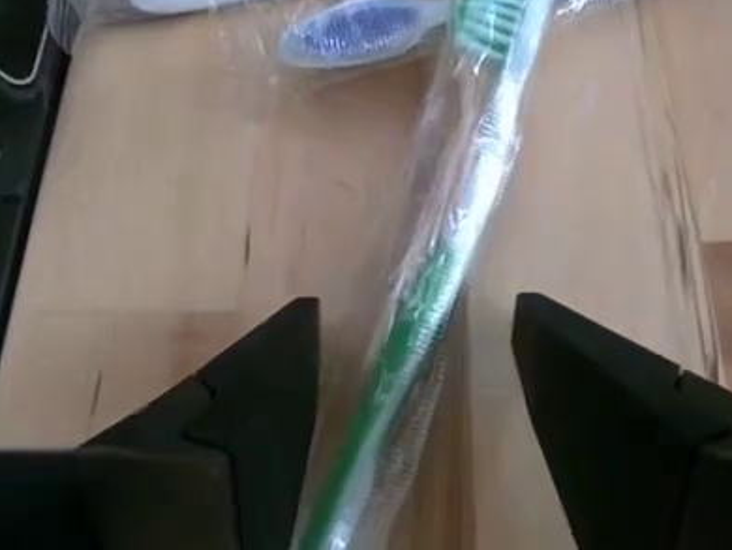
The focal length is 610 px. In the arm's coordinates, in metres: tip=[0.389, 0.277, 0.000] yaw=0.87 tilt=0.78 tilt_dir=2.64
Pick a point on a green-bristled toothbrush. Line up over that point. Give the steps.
Green-bristled toothbrush: pixel (451, 209)
Spot straight below the gripper: (428, 313)
Offset right in the image ≈ 0.005 m
Offset up in the image ≈ 0.019 m
Image right, in the arm's axes = (cos(yaw), sin(yaw)) = (cos(0.87), sin(0.87)) = (0.645, 0.764)
Image up, in the arm's axes = (-sin(yaw), cos(yaw)) = (-0.764, 0.645)
Move = offset right * image right + offset up * image up = 0.005 * (0.645, 0.764) + 0.019 * (-0.764, 0.645) = (-0.011, 0.016) m
Target = tip + move = (0.389, 0.277) + (-0.011, 0.016) = (0.378, 0.293) m
Length of the move = sqrt((-0.011)^2 + 0.016^2) = 0.019 m
Lined up before moving (within 0.02 m)? 0.019 < 0.02, so yes
